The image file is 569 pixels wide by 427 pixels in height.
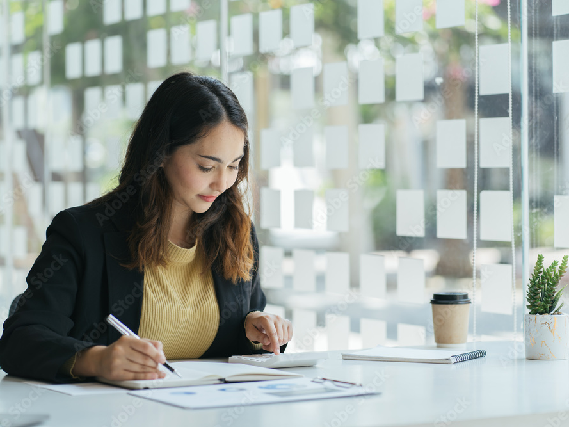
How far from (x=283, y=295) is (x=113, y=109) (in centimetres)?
133

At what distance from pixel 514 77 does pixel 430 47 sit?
34cm

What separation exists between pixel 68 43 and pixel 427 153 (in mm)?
2150

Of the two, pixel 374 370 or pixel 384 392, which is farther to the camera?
pixel 374 370

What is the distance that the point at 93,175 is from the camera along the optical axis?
351 cm

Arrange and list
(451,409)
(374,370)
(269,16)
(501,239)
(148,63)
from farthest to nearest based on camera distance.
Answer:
(148,63) → (269,16) → (501,239) → (374,370) → (451,409)

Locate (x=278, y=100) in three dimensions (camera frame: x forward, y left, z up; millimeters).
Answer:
(2836, 24, 462)

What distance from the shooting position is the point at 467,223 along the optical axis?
2.23m

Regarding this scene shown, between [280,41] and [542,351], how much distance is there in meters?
1.61

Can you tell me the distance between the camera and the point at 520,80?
82.9 inches

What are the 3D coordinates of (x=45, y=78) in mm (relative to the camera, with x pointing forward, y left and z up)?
(3652, 1268, 717)

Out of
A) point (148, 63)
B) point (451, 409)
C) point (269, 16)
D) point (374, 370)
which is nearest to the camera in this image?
point (451, 409)

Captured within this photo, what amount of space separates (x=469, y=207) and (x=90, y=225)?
3.94ft

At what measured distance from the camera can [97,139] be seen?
137 inches

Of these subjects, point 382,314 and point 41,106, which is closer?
point 382,314

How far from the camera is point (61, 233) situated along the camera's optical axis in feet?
5.28

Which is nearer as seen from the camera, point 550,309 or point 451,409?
point 451,409

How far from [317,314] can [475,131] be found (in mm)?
969

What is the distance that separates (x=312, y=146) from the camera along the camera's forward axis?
2695mm

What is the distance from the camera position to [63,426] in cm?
102

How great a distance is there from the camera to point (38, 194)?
3649mm

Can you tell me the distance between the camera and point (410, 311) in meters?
2.41

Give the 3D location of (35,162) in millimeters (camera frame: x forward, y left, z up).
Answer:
(3678, 1332, 274)
